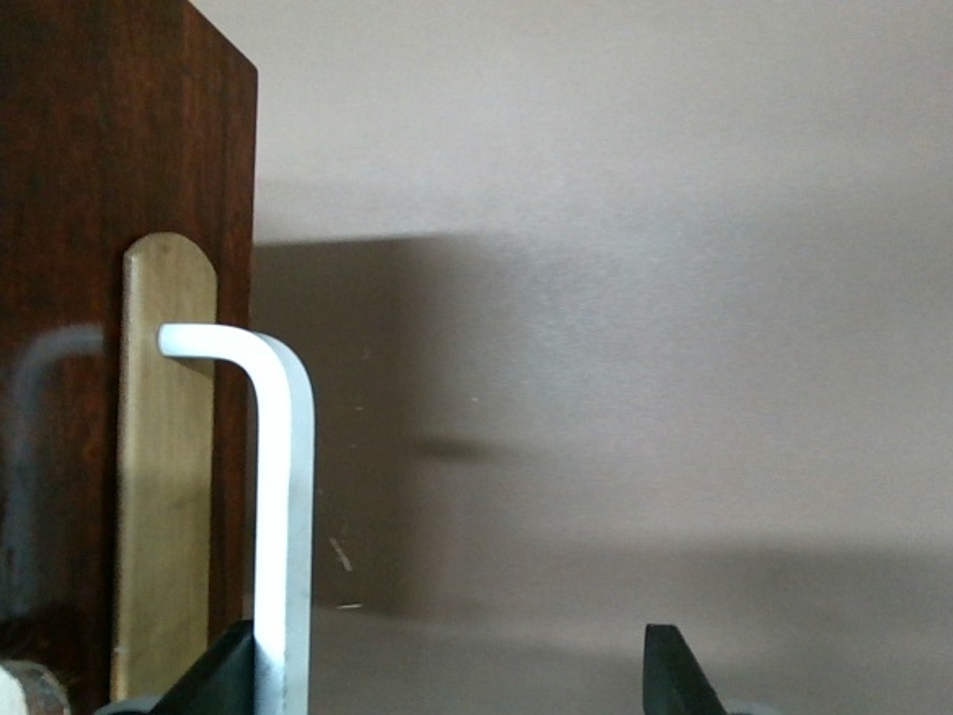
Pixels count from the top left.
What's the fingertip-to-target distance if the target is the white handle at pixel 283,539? 0.055 meters
